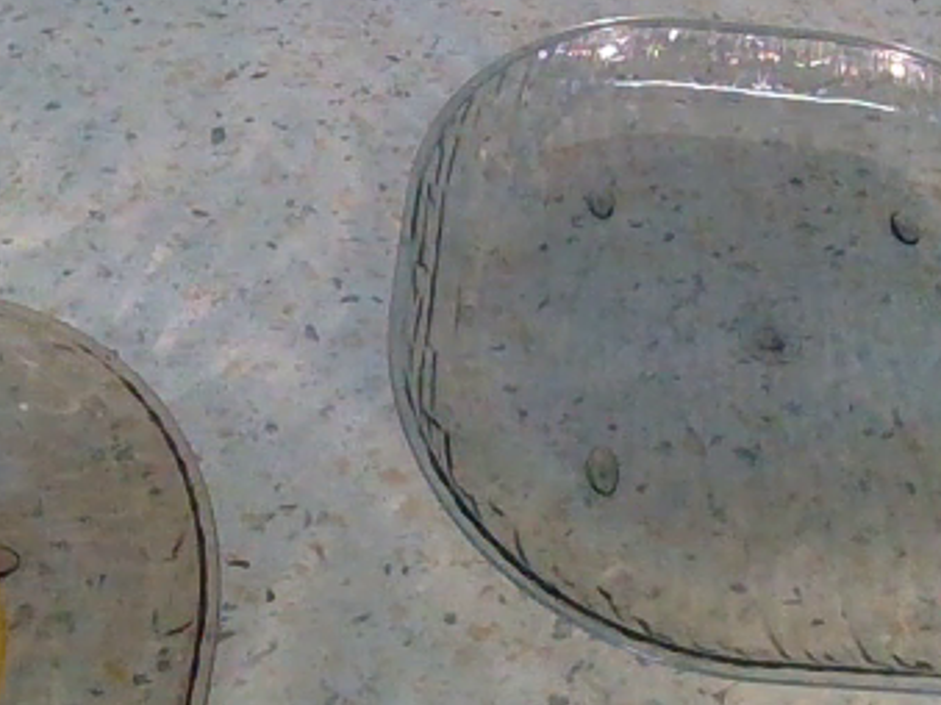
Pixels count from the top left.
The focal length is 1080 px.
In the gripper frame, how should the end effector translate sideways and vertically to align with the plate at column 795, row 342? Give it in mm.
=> Aligning the claw with the plate at column 795, row 342 in the tool frame takes 51 millimeters right and 46 millimeters down.
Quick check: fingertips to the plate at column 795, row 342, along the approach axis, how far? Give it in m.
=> Projected onto the approach axis, the distance from the fingertips to the plate at column 795, row 342 comes to 0.111 meters.
